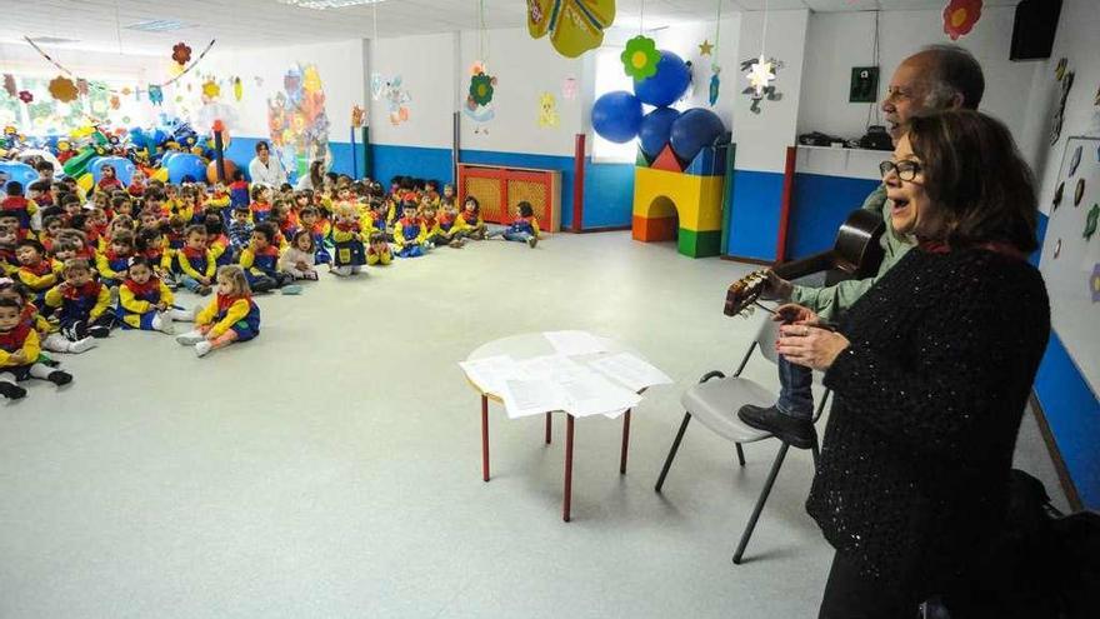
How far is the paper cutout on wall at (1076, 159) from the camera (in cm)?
322.3
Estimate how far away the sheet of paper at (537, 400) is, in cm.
226.6
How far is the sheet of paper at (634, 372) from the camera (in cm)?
251.2
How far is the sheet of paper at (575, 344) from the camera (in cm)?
279.5
